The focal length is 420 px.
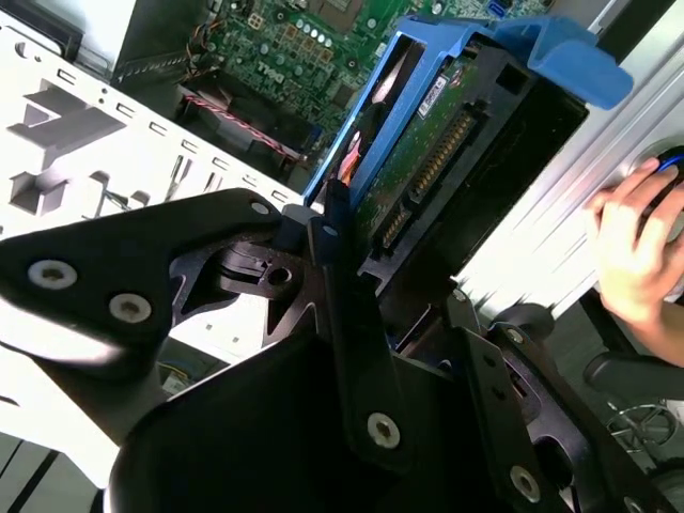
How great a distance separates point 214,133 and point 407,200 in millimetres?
206

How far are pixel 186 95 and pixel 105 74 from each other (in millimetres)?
53

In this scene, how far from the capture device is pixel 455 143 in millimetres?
107

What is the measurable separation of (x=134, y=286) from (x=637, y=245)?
0.484 metres

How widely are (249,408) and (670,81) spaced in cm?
50.8

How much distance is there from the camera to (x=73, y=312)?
0.063m

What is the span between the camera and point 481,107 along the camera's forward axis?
0.102 metres

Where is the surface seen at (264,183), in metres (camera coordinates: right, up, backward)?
(-0.051, 0.048, -0.284)

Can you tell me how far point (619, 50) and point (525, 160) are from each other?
0.637ft

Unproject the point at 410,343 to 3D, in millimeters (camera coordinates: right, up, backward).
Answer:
(22, -27, -129)

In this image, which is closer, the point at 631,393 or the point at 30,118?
the point at 30,118

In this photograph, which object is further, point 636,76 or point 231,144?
point 636,76

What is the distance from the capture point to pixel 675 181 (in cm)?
40.3

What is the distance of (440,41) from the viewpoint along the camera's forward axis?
0.420 ft

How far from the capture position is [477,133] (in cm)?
10.5

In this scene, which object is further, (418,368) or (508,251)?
(508,251)

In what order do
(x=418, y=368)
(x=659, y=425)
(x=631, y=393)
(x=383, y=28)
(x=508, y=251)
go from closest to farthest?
(x=418, y=368) < (x=383, y=28) < (x=508, y=251) < (x=631, y=393) < (x=659, y=425)

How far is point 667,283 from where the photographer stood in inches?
17.54

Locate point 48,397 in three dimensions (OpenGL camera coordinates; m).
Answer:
(-0.046, -0.022, -0.065)

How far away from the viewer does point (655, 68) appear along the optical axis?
15.62 inches

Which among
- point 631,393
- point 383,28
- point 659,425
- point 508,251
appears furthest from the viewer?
point 659,425

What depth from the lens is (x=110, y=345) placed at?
6.3 cm

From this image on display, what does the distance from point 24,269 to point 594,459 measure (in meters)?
0.115
